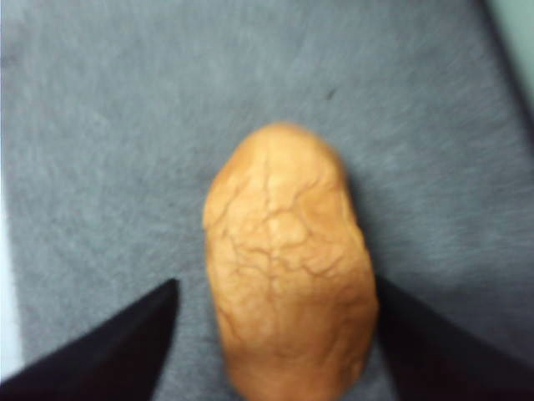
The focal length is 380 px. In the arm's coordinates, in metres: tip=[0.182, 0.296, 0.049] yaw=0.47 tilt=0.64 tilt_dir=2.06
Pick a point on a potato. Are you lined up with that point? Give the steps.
Potato: pixel (289, 268)
Where the gripper would land if it went straight down: (276, 289)
Gap right in the picture ≈ 0.004 m
Gap up in the picture ≈ 0.005 m
Picture right, in the arm's axes = (cos(yaw), sin(yaw)) = (cos(0.47), sin(0.47)) = (0.892, 0.453)
Picture up, in the arm's axes = (-sin(yaw), cos(yaw)) = (-0.453, 0.892)
Move = gap right × picture right + gap up × picture up = 0.004 × (0.892, 0.453) + 0.005 × (-0.453, 0.892) = (0.001, 0.006) m
New position = tip + move = (0.182, 0.296) + (0.001, 0.006) = (0.183, 0.302) m
Distance to move = √(0.001² + 0.006²) = 0.006 m
Lined up (within 0.02 m)? 0.006 < 0.02, so yes
